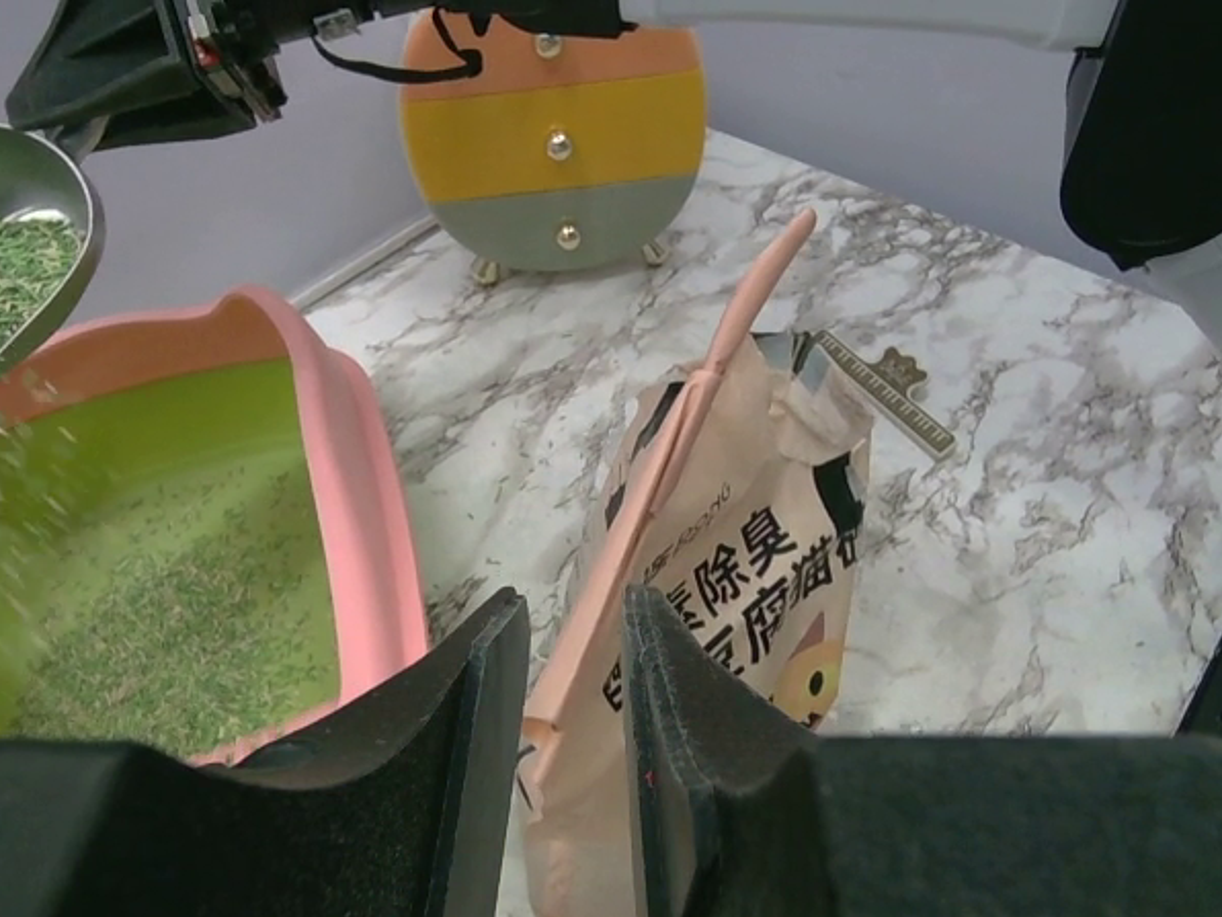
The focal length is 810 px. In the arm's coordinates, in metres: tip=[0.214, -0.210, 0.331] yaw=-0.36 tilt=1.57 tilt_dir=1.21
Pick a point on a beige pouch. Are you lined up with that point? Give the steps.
Beige pouch: at (730, 507)
Where the gripper would land if lowered straight down: (616, 859)
Gap right in the picture: about 0.044 m
Gap up in the picture: about 0.098 m
Picture right, in the arm's axes = (cos(yaw), sin(yaw)) = (cos(-0.36), sin(-0.36)) = (0.936, -0.352)
Picture up, in the arm's axes = (-sin(yaw), cos(yaw)) = (0.352, 0.936)
Move = gap right * picture right + gap up * picture up = 0.044 * (0.936, -0.352) + 0.098 * (0.352, 0.936) = (0.076, 0.076) m
Goal = tip + move = (0.214, -0.210) + (0.076, 0.076) = (0.290, -0.134) m
Length of the move = sqrt(0.076^2 + 0.076^2) = 0.107 m
Lined up (within 0.02 m)? 0.107 >= 0.02, so no
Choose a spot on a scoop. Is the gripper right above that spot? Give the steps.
Scoop: at (15, 175)
Where the gripper would land if lowered straight down: (616, 859)
Gap right in the picture: about -0.253 m
Gap up in the picture: about 0.252 m
Picture right, in the arm's axes = (cos(yaw), sin(yaw)) = (cos(-0.36), sin(-0.36)) = (0.936, -0.352)
Picture up, in the arm's axes = (-sin(yaw), cos(yaw)) = (0.352, 0.936)
Move = gap right * picture right + gap up * picture up = -0.253 * (0.936, -0.352) + 0.252 * (0.352, 0.936) = (-0.148, 0.325) m
Goal = tip + move = (0.214, -0.210) + (-0.148, 0.325) = (0.066, 0.115) m
Length of the move = sqrt((-0.148)^2 + 0.325^2) = 0.357 m
Lined up (within 0.02 m)? 0.357 >= 0.02, so no
